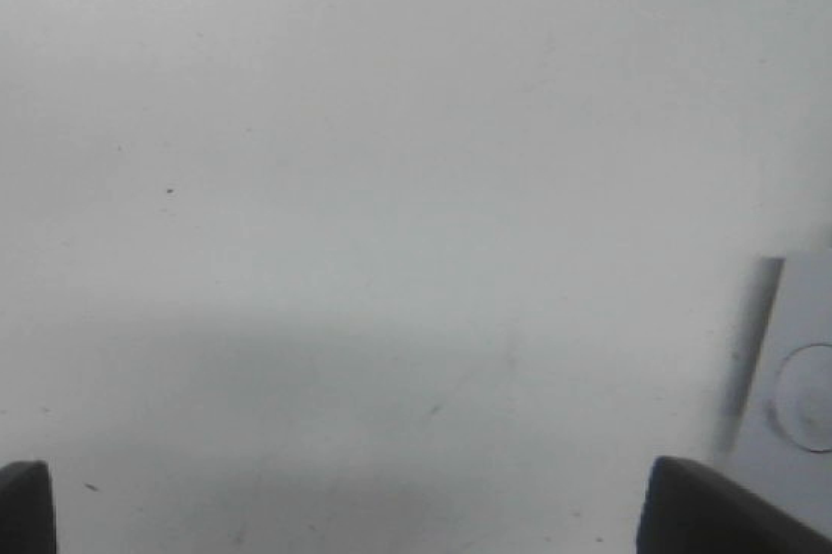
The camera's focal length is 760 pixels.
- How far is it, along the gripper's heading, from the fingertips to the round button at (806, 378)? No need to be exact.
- 0.12m
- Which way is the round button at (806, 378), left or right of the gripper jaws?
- Right
